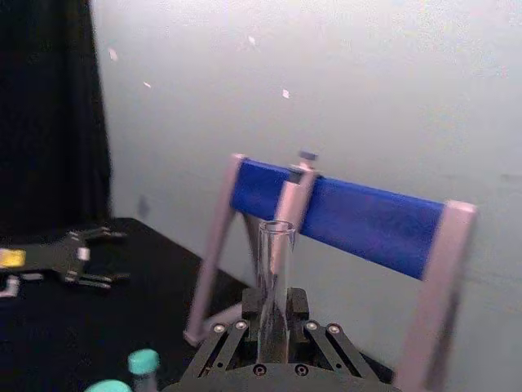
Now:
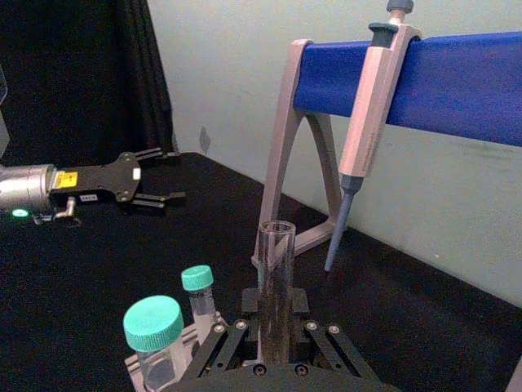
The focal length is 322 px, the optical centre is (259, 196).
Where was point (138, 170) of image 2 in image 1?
[85, 250]
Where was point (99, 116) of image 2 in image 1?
[32, 175]
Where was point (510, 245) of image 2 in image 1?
[394, 323]
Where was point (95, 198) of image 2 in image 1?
[39, 277]
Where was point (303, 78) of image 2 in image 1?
[239, 184]
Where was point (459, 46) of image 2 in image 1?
[347, 190]
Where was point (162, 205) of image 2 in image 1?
[108, 286]
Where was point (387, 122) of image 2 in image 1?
[301, 233]
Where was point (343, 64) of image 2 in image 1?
[270, 181]
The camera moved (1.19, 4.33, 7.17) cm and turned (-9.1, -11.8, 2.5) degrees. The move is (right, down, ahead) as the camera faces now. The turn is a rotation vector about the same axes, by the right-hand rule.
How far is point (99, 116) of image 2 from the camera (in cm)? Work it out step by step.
Same point in image 1: (32, 175)
Lens distortion: small
Corrected for the turn = (32, 175) rotated by (9.1, 11.8, -2.5) degrees = (115, 136)
Shift in y = 136 - 116 = 20 px
Pixels from centre = 136 - 196 = -60 px
Depth = (focal length · move down - pixels from centre · move ahead) / shift = (322 · 4.33 - (-60) · 7.17) / 20 = (1394.26 - (-430.2)) / 20 = 1824.46 / 20 = 91.2 cm
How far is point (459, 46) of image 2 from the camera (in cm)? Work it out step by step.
Same point in image 1: (347, 190)
Lens distortion: small
Corrected for the turn = (347, 190) rotated by (9.1, 11.8, -2.5) degrees = (425, 130)
Shift in y = 130 - 46 = 84 px
Pixels from centre = 130 - 196 = -66 px
Depth = (focal length · move down - pixels from centre · move ahead) / shift = (322 · 4.33 - (-66) · 7.17) / 84 = (1394.26 - (-473.22)) / 84 = 1867.48 / 84 = 22.2 cm
